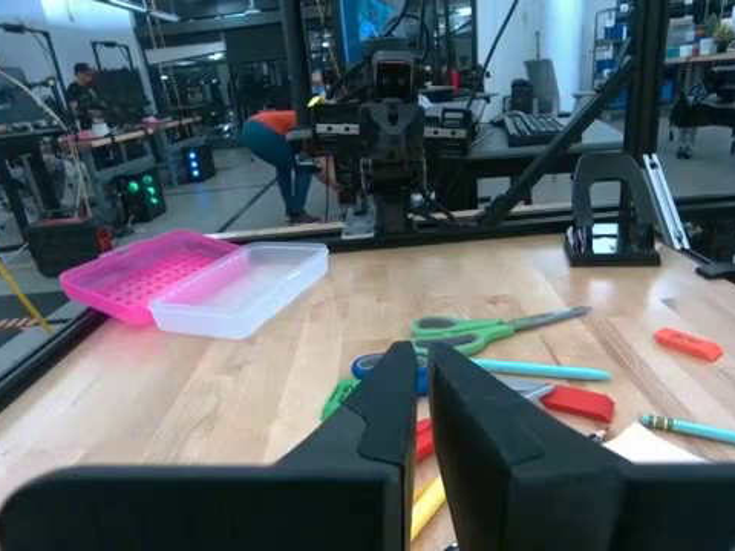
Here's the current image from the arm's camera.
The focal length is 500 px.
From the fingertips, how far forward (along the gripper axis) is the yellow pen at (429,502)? 5.0 in.
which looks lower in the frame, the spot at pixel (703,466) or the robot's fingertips The spot at pixel (703,466).
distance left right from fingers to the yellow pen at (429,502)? 0.8 in right.
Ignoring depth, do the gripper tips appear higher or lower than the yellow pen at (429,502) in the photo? Higher.
